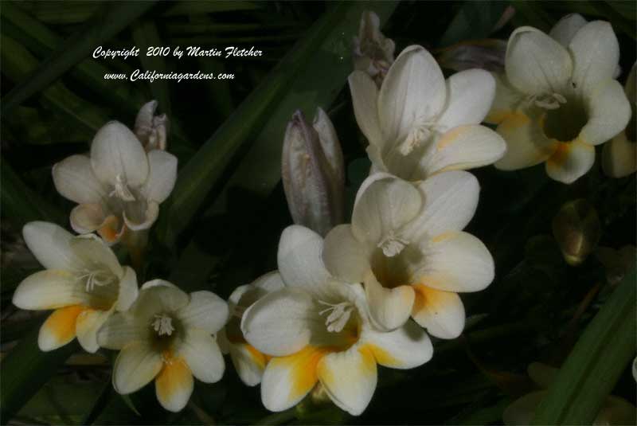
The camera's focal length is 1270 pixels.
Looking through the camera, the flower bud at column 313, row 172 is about 31.9 cm away.
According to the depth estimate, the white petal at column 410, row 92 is 33.3 cm from the camera.
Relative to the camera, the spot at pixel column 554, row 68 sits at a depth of 35.2 cm.
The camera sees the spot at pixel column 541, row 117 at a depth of 35.9 cm.
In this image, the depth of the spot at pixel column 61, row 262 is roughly 33.7 cm.
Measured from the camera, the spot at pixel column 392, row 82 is 32.8 cm away.
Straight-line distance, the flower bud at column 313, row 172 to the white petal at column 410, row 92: 3.6 cm.
